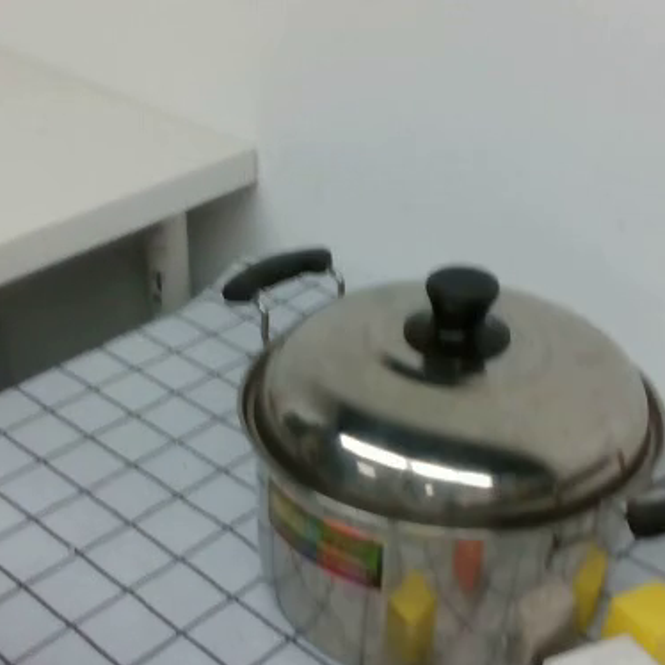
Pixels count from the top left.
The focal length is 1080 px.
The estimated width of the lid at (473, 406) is 0.189 metres.
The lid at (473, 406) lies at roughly 0.501 metres from the camera.
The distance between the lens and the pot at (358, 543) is 0.505 metres.
